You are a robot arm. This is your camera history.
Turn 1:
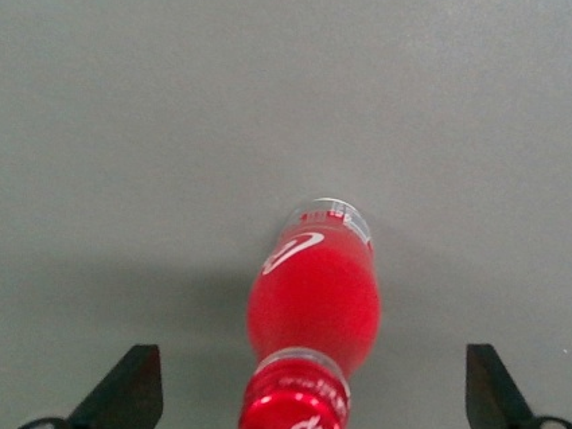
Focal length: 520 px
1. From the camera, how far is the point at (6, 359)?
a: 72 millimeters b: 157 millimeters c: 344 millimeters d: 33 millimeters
c: 344 millimeters
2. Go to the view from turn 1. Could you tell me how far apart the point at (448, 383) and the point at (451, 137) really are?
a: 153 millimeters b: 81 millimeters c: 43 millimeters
a: 153 millimeters
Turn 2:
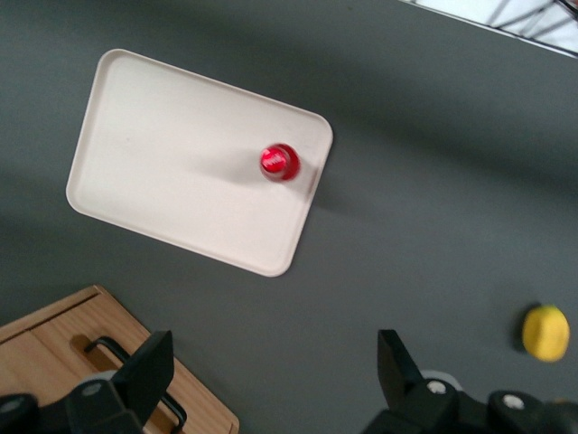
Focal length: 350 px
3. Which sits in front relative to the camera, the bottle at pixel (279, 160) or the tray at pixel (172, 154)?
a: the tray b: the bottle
b: the bottle
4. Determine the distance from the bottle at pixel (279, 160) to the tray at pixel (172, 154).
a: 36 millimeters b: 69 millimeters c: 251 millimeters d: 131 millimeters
c: 251 millimeters
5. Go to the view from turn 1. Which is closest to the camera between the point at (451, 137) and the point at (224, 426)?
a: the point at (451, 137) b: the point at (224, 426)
a: the point at (451, 137)
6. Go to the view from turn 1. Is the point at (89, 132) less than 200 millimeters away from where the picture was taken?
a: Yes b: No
b: No
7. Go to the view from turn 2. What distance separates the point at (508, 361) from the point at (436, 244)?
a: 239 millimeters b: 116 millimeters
a: 239 millimeters
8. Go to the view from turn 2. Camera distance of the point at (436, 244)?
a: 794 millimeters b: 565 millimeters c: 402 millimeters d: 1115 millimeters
b: 565 millimeters
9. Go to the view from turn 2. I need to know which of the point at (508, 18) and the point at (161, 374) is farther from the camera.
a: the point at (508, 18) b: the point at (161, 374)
a: the point at (508, 18)
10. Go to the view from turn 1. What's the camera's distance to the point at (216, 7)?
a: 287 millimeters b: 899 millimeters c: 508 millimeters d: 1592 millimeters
a: 287 millimeters
